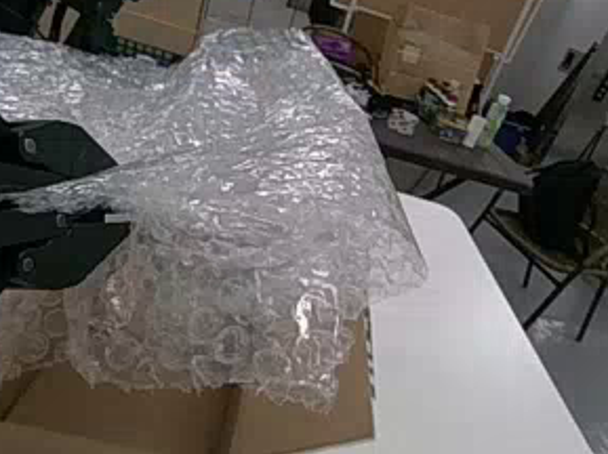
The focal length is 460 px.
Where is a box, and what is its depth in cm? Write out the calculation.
Location: (436, 43)
Endpoints: (383, 44), (479, 71)
Span in the image = √((479 - 383)² + (71 - 44)²) = 100 px
True span ≈ 37.9 cm
Distance = focal length × true span / span in the image = 460 × 37.9 / 100 = 174.3 cm
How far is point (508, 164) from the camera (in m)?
1.482
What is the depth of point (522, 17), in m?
3.224
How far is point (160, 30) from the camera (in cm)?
284.4
